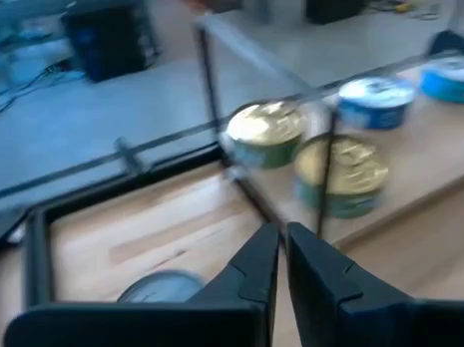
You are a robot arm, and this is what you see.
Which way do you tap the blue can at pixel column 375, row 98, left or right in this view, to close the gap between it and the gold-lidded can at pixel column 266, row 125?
Left.
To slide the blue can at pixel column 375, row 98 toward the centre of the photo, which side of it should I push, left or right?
Right.
